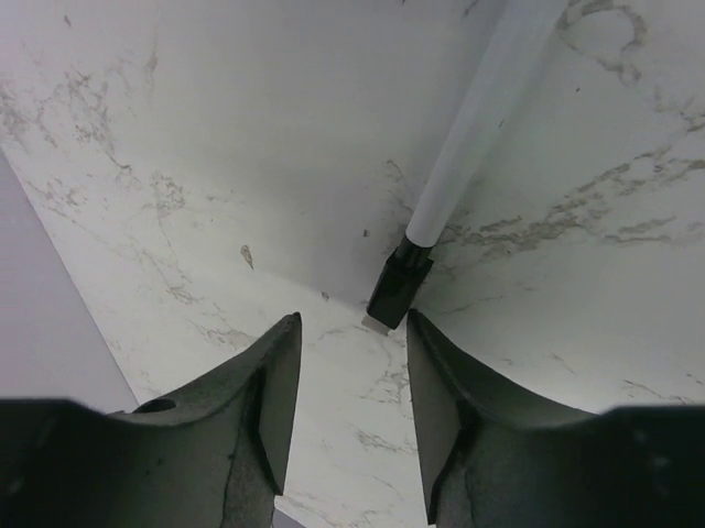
What's the depth of the surface at (234, 240) in this frame (millimeters)?

177mm

Report the depth value at the surface at (188, 333). Report lengths in millimeters.

252mm

Is the separation between the surface at (224, 152) and the camera under 90mm? Answer yes or no.

no

which is deeper the surface at (494, 62) or the surface at (202, 144)

the surface at (202, 144)

